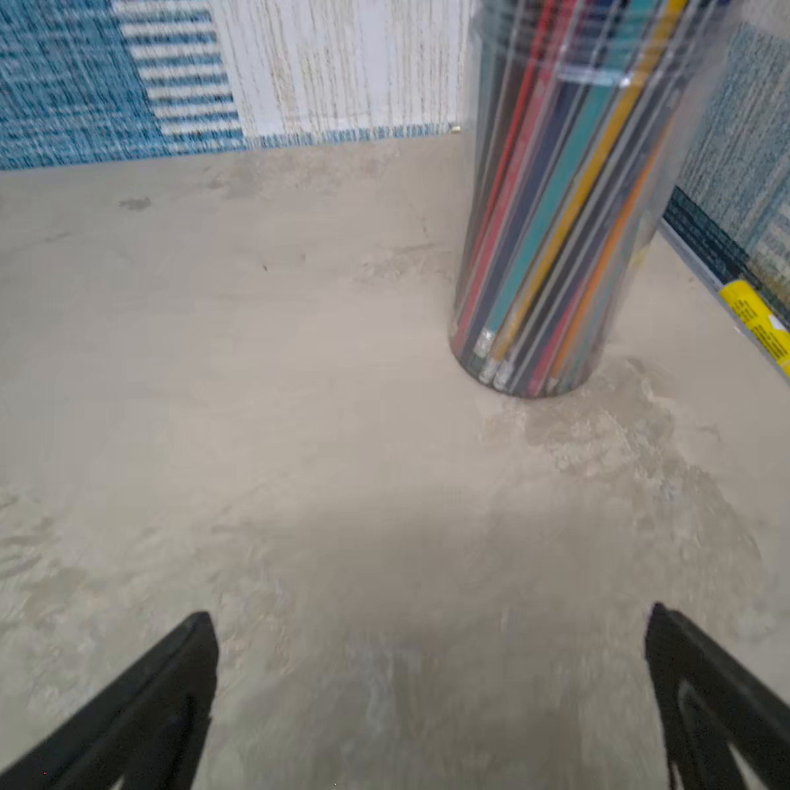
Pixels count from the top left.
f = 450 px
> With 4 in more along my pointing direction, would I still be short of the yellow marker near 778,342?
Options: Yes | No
Yes
